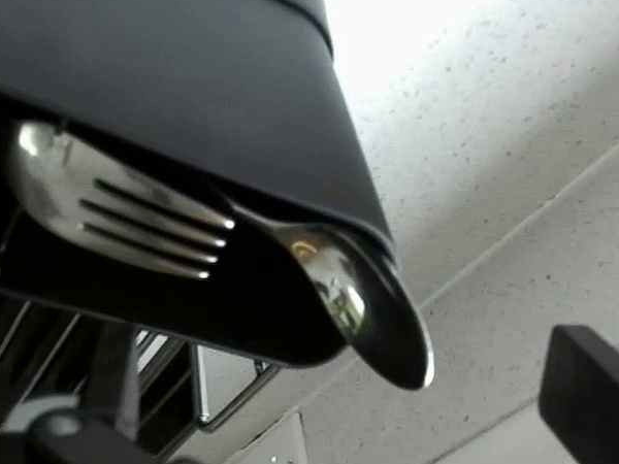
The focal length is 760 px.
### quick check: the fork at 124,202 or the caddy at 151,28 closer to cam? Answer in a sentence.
In this photo, of the fork at 124,202 and the caddy at 151,28, the one closer to the camera is the fork.

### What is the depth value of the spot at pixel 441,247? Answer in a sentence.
Relative to the camera, the spot at pixel 441,247 sits at a depth of 49.8 cm.

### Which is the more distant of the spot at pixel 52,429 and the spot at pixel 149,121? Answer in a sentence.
Between the spot at pixel 52,429 and the spot at pixel 149,121, the object deeper in the scene is the spot at pixel 149,121.

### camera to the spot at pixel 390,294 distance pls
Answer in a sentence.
The distance from the camera to the spot at pixel 390,294 is 19.4 cm.

